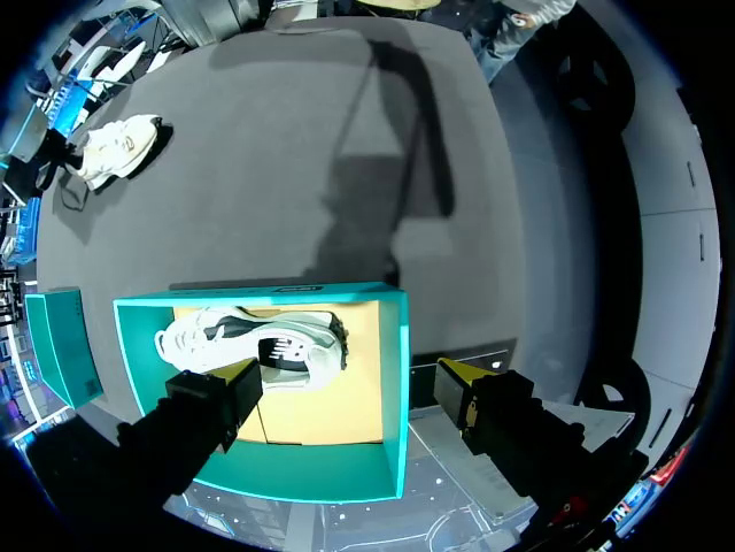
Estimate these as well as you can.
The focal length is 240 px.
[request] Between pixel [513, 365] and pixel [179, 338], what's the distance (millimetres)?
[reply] Straight line: 579 mm.
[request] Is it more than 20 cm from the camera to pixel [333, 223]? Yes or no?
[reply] yes
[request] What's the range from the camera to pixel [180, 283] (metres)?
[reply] Looks like 0.335 m.
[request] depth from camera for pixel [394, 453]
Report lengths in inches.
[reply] The camera is 10.1 in from pixel [394, 453].
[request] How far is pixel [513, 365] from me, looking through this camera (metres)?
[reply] 0.381 m.
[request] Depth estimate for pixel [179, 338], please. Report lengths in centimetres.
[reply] The camera is 27.5 cm from pixel [179, 338].
